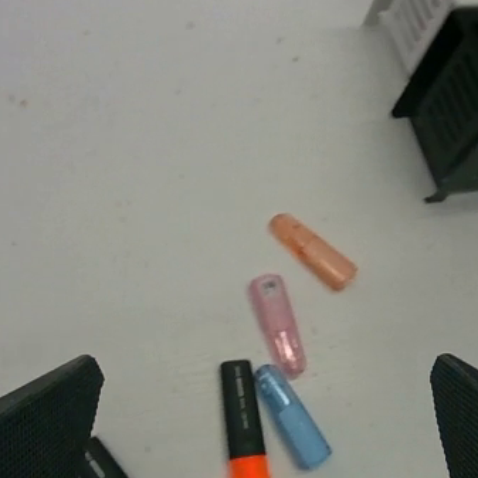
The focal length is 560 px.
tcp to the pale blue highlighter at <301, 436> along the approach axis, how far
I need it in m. Close to 0.122 m.
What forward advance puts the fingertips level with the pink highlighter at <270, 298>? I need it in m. Still 0.221 m.
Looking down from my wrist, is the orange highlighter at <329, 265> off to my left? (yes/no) No.
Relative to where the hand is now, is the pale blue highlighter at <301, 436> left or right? The pale blue highlighter at <301, 436>? right.
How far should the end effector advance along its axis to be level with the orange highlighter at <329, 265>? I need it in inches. Roughly 10.1 in.
